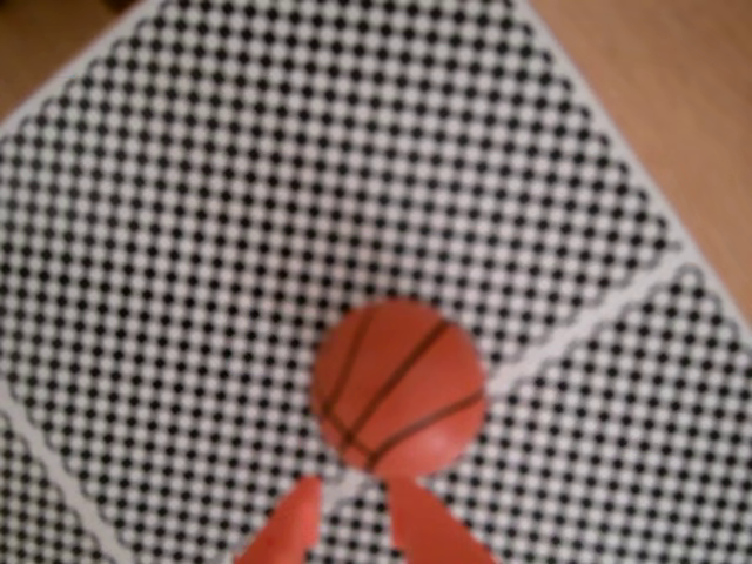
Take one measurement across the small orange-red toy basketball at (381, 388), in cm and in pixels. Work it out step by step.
Physical size ≈ 5.7 cm
Edges: (312, 392), (482, 384)
Size in pixels = √((482 - 312)² + (392 - 384)²) = 170 px
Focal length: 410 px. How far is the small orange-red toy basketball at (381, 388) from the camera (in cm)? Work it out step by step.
Distance from the camera = focal length × physical size / size in pixels = 410 × 5.7 / 170 = 13.7 cm
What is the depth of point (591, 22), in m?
0.172
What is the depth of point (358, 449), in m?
0.130
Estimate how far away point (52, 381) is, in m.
0.191
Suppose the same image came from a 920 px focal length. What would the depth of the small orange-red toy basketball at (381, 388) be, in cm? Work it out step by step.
Distance from the camera = focal length × physical size / size in pixels = 920 × 5.7 / 170 = 30.8 cm
